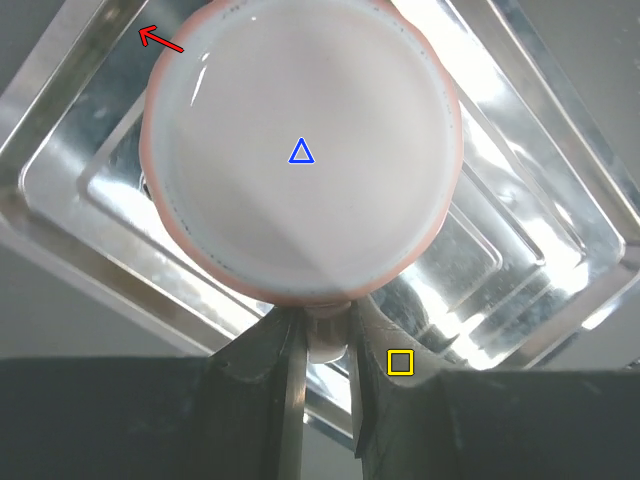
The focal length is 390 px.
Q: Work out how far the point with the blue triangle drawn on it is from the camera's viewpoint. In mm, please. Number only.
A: 85
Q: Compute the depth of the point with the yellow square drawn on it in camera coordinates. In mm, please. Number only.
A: 75
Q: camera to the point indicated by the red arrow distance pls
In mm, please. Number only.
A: 177
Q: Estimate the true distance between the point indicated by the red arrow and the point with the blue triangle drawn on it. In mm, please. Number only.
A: 143
